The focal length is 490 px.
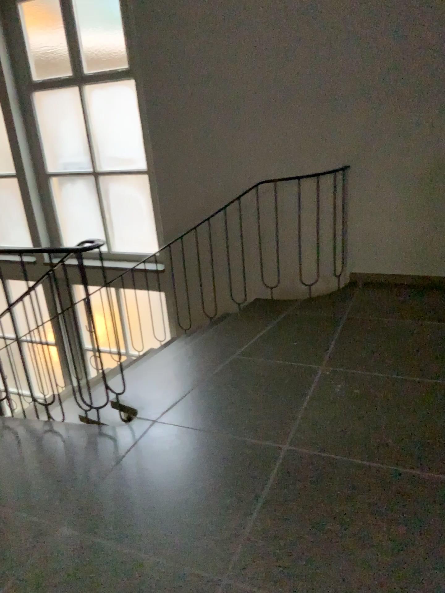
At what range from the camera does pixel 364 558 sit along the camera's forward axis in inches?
63.5

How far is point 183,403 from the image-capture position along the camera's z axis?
102 inches

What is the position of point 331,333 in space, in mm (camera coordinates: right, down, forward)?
(709, 281, 3188)

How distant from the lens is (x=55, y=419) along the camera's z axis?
2.69m

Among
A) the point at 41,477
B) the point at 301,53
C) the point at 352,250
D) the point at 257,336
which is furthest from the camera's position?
the point at 352,250

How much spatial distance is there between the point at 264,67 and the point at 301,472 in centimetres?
296

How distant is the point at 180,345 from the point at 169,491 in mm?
1478

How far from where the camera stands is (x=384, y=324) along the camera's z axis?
3.23 metres

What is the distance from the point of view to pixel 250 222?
420cm

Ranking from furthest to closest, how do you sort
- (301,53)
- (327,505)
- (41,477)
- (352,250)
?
(352,250)
(301,53)
(41,477)
(327,505)

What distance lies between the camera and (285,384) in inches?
105

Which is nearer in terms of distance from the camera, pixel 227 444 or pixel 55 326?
pixel 227 444

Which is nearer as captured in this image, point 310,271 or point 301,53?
point 301,53

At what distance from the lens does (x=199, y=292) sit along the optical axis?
4527mm

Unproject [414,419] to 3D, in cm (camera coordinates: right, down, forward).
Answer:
(88, 59, 225)

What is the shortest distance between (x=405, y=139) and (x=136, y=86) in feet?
7.37

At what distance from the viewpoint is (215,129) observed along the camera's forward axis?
159 inches

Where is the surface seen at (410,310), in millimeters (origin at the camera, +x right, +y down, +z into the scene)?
(1292, 140, 3383)

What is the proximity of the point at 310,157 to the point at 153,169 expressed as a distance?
1.42 metres

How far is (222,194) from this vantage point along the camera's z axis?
4223mm

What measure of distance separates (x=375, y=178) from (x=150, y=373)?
7.10ft

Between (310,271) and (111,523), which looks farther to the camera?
(310,271)

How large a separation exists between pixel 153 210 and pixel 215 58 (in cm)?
142
